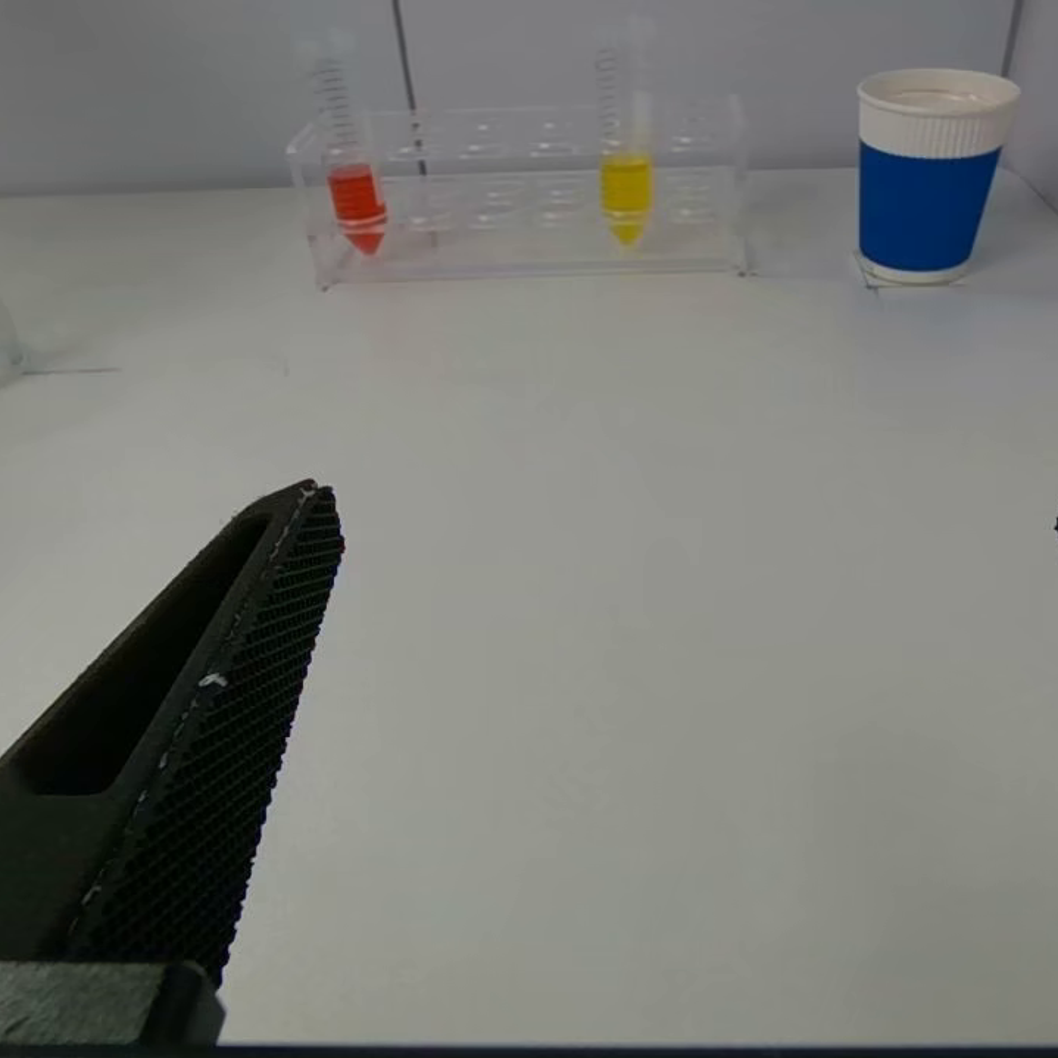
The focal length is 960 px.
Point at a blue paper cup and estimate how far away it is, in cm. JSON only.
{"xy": [936, 112], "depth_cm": 44.0}
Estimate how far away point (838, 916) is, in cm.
22.7
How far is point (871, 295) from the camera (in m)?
0.494
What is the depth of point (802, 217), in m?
0.584
